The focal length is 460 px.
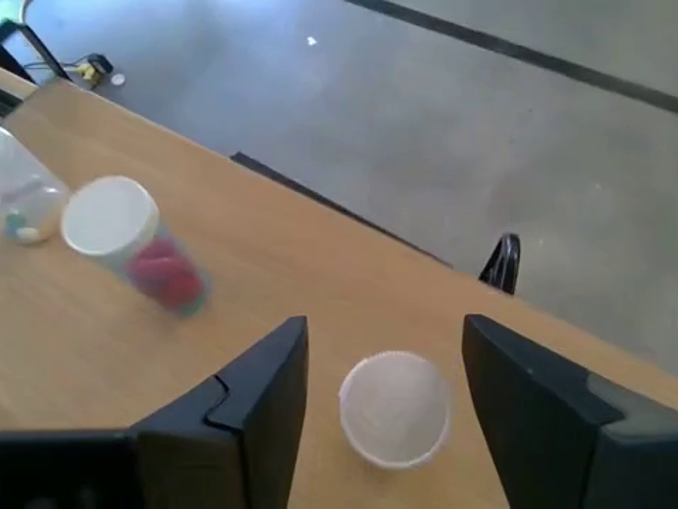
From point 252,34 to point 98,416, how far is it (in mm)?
1792

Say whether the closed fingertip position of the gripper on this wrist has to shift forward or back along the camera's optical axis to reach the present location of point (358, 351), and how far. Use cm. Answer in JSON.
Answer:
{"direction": "forward", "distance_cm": 6.6}

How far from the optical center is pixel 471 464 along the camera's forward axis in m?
0.155

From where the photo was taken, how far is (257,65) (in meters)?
1.640

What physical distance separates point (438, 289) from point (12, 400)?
0.170 meters

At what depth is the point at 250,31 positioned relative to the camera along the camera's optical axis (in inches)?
67.61

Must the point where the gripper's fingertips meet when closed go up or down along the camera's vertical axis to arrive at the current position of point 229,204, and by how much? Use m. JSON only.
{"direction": "up", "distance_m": 0.041}

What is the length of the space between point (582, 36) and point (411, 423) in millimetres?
1913

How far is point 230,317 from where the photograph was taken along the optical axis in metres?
0.184

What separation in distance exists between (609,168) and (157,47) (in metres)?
1.620

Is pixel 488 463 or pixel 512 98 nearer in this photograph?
pixel 488 463

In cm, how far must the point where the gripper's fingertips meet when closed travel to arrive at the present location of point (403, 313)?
7.2

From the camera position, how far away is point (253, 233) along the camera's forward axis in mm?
200

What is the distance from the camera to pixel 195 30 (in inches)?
68.59

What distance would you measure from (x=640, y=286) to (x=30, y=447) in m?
1.425

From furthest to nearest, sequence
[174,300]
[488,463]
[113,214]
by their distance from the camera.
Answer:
[174,300] → [488,463] → [113,214]

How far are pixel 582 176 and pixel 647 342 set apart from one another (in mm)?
512

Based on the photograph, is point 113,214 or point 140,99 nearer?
point 113,214

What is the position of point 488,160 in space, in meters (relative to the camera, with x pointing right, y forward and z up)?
(0.461, 1.402, 0.290)

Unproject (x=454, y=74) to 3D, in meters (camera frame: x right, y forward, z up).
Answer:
(0.398, 1.566, 0.621)

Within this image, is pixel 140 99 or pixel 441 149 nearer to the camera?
pixel 441 149

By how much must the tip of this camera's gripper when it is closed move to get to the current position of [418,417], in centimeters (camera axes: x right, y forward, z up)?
(0.5, -0.4, -1.9)

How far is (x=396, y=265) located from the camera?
0.619 ft

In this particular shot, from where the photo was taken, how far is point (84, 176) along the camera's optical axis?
21.9 centimetres

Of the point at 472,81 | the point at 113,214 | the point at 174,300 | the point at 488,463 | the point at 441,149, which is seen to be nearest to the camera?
the point at 113,214

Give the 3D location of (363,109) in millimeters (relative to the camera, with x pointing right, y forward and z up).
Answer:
(84, 1524, 482)

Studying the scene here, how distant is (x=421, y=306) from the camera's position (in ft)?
0.592
